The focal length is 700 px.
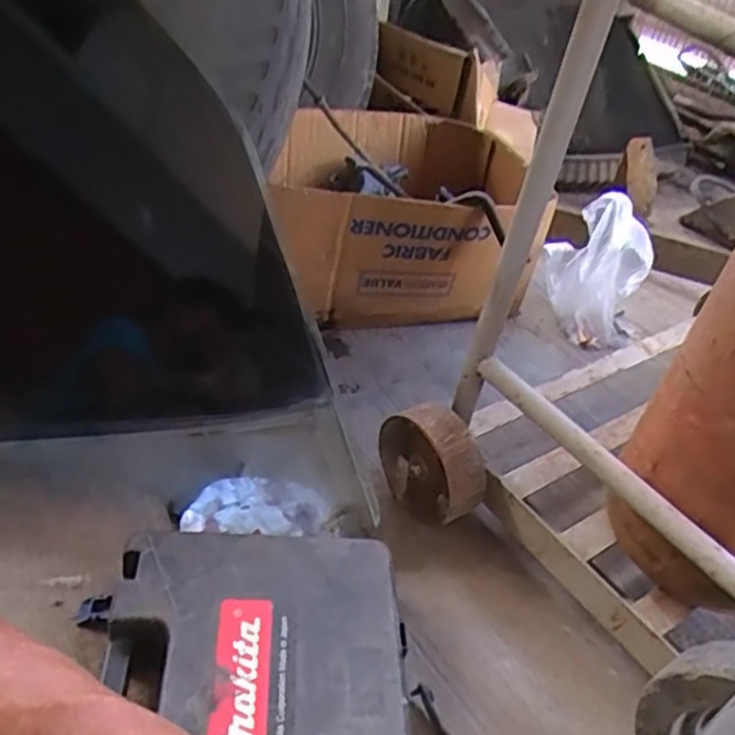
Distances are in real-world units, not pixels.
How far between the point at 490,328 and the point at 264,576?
0.335 meters

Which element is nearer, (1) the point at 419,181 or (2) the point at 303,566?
(2) the point at 303,566

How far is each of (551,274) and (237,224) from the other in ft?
1.719

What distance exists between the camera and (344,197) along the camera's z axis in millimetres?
918

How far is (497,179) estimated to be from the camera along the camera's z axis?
119.8 centimetres

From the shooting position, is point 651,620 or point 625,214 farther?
point 625,214

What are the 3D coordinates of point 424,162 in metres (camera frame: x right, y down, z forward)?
(0.101, -0.365, 1.255)

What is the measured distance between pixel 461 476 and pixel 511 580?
0.463ft

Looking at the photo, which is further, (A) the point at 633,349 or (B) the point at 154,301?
(B) the point at 154,301

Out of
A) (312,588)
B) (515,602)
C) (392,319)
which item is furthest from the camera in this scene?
(392,319)

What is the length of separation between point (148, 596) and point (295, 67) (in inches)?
22.54

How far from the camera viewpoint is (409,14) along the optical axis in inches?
60.89

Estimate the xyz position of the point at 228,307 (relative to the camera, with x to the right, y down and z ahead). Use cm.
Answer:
(-27.4, -11.9, 138.9)

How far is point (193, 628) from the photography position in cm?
61.9

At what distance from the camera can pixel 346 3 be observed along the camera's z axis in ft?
3.854

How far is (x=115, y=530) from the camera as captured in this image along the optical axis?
0.769 metres

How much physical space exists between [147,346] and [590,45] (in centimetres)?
109.9

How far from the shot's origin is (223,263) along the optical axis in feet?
4.280

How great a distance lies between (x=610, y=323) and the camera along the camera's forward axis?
45.08 inches

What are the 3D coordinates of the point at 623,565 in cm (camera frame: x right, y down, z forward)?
(29.9, 23.1, 82.3)

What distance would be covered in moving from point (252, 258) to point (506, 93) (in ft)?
1.894

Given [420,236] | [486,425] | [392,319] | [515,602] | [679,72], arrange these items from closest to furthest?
[515,602]
[486,425]
[420,236]
[392,319]
[679,72]

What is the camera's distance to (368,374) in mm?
1037
